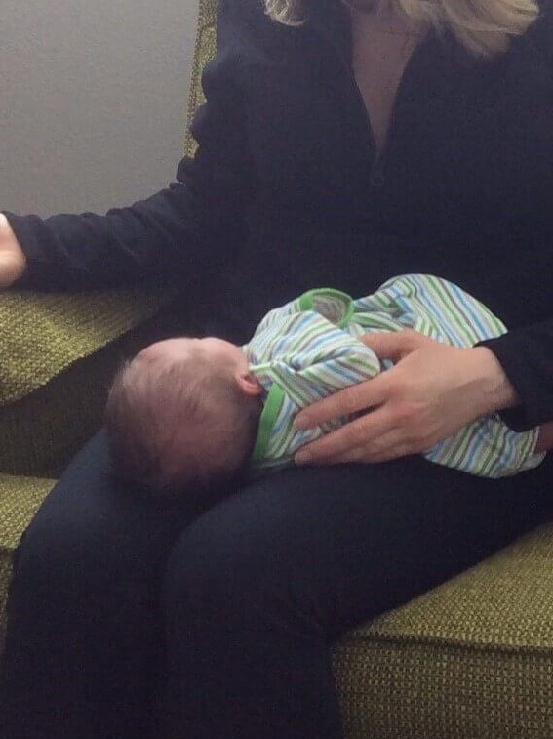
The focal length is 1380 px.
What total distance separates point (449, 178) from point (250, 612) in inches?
17.7

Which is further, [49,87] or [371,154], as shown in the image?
[49,87]

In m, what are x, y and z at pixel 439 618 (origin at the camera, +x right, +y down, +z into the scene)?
(0.13, 0.19, 1.07)

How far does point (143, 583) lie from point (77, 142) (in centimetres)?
100

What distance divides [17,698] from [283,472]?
0.28m

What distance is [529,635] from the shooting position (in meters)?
1.03

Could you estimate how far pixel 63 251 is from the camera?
1383 mm

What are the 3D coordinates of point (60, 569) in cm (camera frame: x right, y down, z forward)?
(-17, 16, 109)

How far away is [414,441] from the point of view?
1144 millimetres

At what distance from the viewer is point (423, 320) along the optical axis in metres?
1.23

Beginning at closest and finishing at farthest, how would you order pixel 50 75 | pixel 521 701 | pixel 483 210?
pixel 521 701
pixel 483 210
pixel 50 75

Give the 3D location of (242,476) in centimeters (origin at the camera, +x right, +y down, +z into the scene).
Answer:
(-3, 9, 119)

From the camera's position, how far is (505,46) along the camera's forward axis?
1.23 metres

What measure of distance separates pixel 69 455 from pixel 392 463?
1.19 ft

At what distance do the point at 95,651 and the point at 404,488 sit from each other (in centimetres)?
28

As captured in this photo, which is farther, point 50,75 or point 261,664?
point 50,75

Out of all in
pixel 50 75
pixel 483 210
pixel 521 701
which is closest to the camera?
pixel 521 701

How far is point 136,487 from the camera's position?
3.85 ft

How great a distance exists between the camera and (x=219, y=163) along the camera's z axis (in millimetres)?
1424

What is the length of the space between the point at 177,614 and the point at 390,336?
0.31 meters

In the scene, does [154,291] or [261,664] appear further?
[154,291]

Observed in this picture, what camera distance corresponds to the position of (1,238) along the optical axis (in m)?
1.37

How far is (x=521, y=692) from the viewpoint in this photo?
1.02 m
